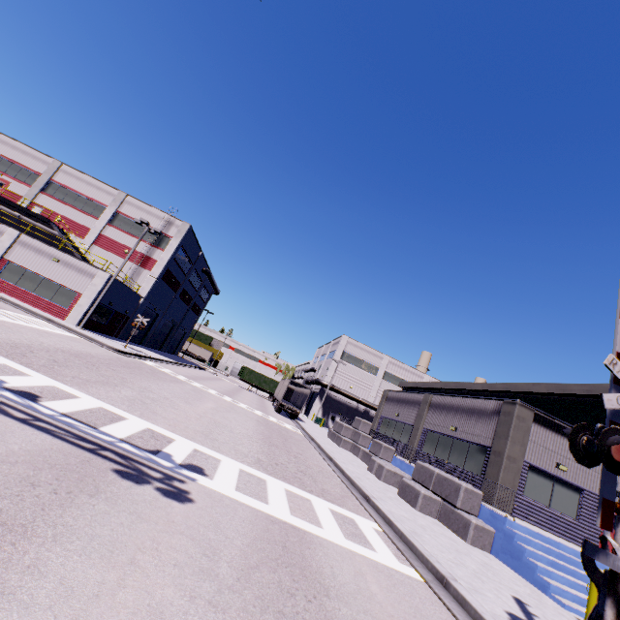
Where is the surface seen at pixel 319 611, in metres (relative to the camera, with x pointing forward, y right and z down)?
(4.19, 0.12, 4.08)

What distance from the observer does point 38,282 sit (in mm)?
25438

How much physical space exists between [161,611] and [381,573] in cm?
485

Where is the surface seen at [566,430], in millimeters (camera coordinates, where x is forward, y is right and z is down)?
(5762, 4762, 2242)

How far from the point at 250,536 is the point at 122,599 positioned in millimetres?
2671

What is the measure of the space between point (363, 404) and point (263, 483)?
145 ft

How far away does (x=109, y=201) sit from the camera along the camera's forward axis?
117ft

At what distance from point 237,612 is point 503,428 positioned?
15.9 metres

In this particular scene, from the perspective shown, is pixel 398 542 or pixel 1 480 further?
pixel 398 542

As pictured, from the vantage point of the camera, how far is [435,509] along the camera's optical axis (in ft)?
43.7

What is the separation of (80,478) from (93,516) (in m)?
1.02

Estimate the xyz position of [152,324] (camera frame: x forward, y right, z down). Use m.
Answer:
(40.03, -20.33, 1.81)

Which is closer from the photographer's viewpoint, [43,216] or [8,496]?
[8,496]

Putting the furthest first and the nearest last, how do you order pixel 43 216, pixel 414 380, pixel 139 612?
1. pixel 414 380
2. pixel 43 216
3. pixel 139 612

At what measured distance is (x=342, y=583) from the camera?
17.0ft

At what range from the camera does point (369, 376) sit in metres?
52.7

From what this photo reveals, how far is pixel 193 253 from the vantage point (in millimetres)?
41781

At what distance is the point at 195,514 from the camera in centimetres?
520

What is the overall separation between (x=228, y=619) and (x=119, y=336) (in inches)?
1377

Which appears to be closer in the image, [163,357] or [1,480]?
[1,480]

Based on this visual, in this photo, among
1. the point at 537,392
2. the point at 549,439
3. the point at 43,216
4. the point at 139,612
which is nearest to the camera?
the point at 139,612

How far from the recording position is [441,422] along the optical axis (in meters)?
20.6

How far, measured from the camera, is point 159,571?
3602 mm
